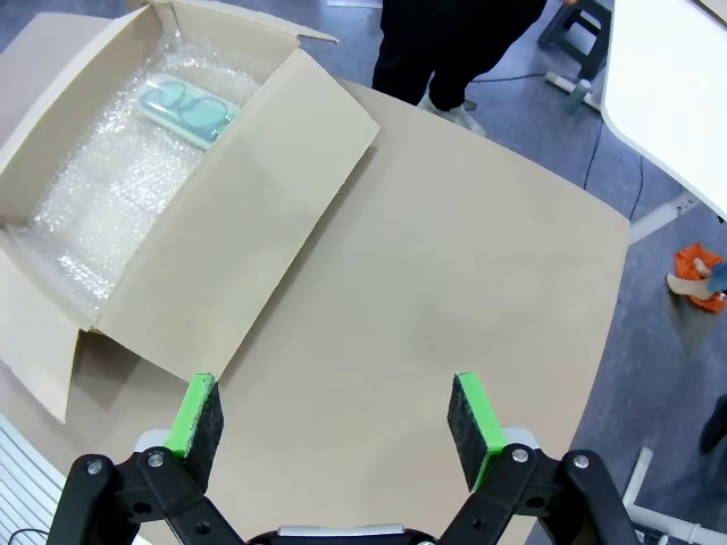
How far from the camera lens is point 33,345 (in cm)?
30.4

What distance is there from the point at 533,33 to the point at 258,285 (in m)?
2.092

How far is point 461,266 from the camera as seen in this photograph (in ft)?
1.414

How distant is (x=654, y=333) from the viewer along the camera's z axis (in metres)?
1.326

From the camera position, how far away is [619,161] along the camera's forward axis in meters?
1.520

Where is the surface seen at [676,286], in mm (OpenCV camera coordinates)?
(1265, 23, 1324)

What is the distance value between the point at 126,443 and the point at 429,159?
0.469m

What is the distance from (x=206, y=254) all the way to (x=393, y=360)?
0.206 m

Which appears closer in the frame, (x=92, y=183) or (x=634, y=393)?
(x=92, y=183)

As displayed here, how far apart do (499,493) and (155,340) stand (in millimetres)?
330

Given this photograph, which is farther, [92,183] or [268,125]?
[92,183]

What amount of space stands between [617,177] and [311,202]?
1.622 meters

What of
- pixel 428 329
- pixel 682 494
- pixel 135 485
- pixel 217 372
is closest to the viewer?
pixel 135 485

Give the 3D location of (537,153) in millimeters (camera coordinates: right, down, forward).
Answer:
(704, -516, 1511)

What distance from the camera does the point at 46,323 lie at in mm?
295

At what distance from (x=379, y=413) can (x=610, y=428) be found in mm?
1278

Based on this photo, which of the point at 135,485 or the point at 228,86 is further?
the point at 228,86

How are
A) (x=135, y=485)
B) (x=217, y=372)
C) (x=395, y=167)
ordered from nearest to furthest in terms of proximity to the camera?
(x=135, y=485) → (x=217, y=372) → (x=395, y=167)

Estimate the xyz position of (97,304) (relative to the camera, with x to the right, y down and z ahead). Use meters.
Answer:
(-0.283, 0.025, 0.371)

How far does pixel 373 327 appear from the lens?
0.410 m

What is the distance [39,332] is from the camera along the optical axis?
29.9 centimetres

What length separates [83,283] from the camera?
0.384 meters

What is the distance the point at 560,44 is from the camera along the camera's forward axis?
164.8 cm
